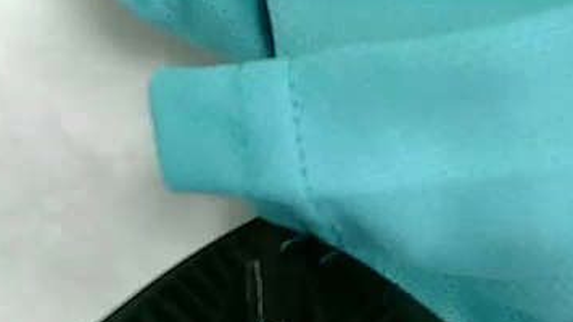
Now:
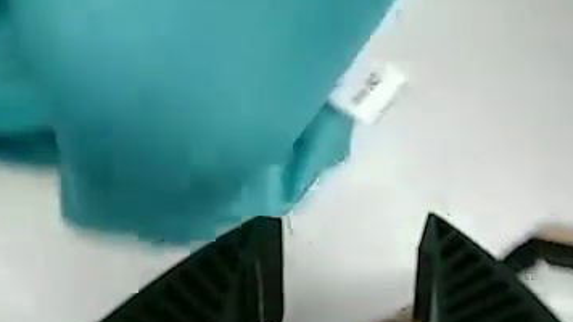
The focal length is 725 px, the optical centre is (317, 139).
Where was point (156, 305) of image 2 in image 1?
on the gripper
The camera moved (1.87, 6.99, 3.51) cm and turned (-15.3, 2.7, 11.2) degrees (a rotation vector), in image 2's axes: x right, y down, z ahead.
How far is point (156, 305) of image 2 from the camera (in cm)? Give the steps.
In image 1: it moves with the camera, so can't triangulate
Depth by eye ≈ 10.6 cm
